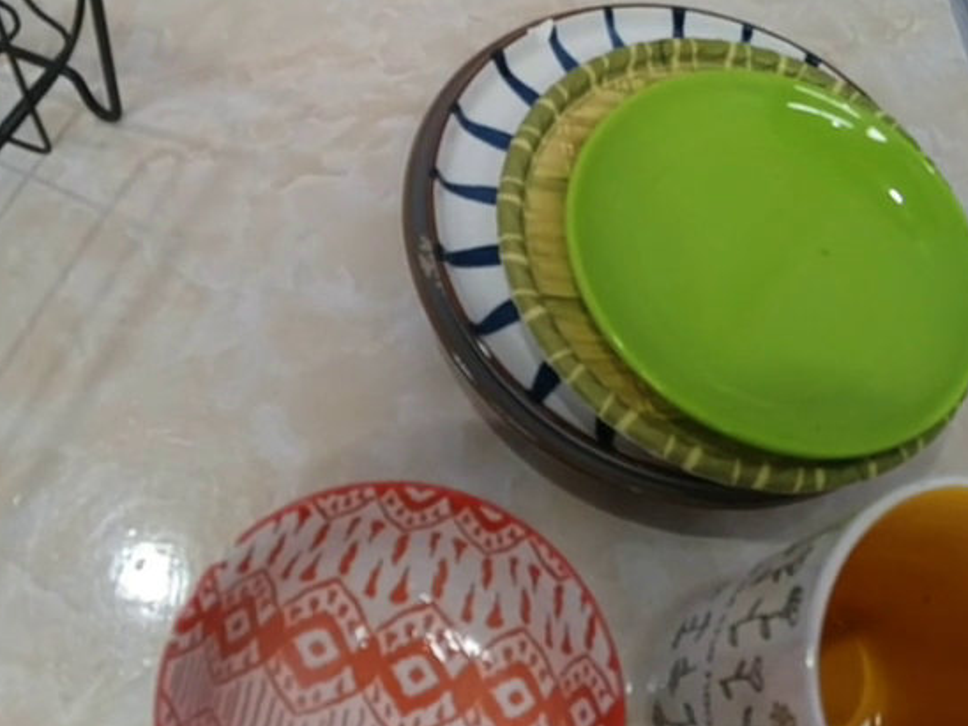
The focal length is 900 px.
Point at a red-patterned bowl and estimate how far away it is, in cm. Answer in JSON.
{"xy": [389, 619], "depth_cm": 26.0}
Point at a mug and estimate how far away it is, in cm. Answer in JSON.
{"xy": [875, 627], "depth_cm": 26.2}
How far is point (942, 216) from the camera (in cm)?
29.8
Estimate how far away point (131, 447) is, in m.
0.289
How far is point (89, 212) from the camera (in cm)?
32.5
